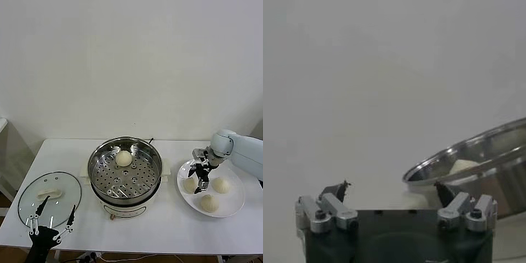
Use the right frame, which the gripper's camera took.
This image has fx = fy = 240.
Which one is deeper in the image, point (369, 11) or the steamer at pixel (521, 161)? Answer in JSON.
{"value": "point (369, 11)"}
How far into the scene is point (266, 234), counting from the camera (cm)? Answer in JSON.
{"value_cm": 65.1}
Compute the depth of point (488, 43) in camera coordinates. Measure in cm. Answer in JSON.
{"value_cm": 85.0}
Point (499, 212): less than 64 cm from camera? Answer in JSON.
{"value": true}
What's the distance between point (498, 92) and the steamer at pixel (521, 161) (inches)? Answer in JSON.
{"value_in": 24.3}
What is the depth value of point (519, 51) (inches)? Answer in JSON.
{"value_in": 34.8}
